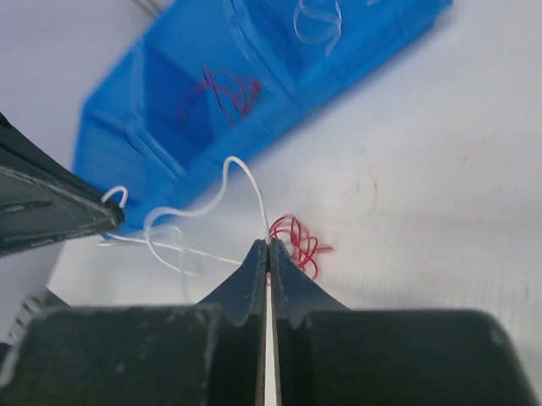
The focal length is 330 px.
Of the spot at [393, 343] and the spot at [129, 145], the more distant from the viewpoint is the spot at [129, 145].
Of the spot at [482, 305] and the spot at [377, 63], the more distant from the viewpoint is the spot at [377, 63].
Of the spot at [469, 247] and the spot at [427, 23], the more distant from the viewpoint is the spot at [427, 23].
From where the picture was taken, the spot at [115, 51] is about 76.8 cm away.
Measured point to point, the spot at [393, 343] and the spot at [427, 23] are 32.6 cm apart.
